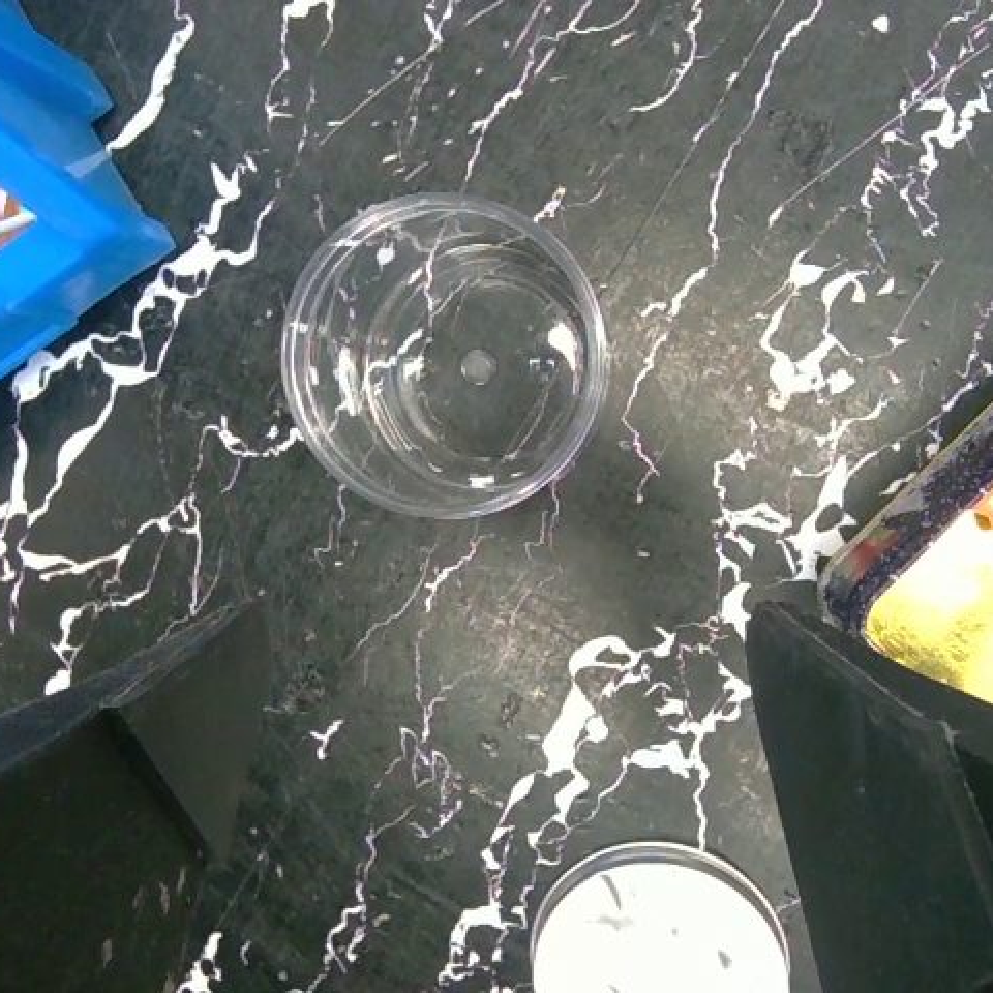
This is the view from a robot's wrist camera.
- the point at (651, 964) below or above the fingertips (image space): below
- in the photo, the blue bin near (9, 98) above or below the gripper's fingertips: above
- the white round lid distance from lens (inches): 11.3
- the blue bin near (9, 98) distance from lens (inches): 9.1
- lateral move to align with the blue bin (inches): left 5.1
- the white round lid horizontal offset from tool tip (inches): right 1.8
